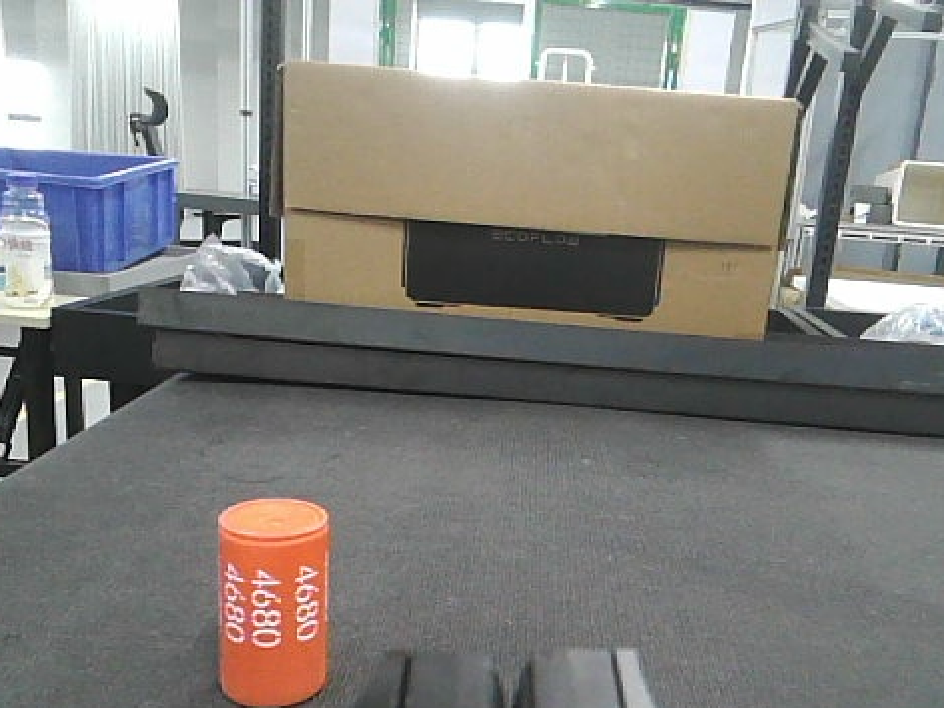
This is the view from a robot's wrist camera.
Would panning the wrist camera slightly left bring the blue crate at 100,216 nearer the image centre?

Yes

Which side should I shove the blue crate at 100,216 from, left or right, so it slides out of the frame across the closer side edge?

Right

